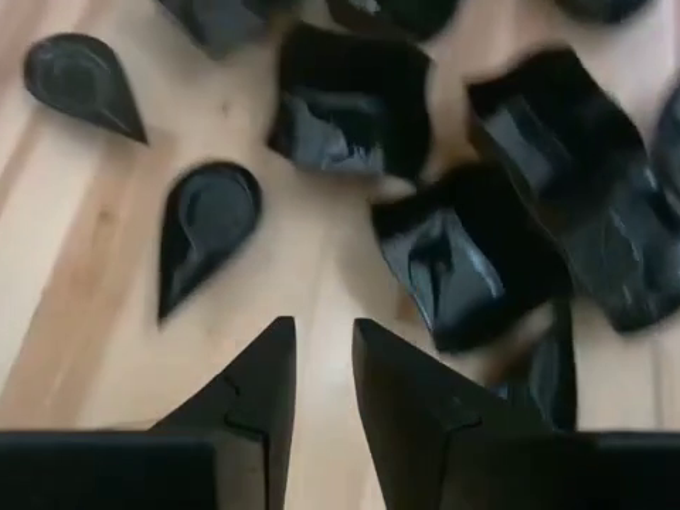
What's the distance from the claw tips to the black teardrop plate at <74, 75>?
[A] 31 inches
[B] 61 inches
[C] 16 inches
[D] 8 inches
D
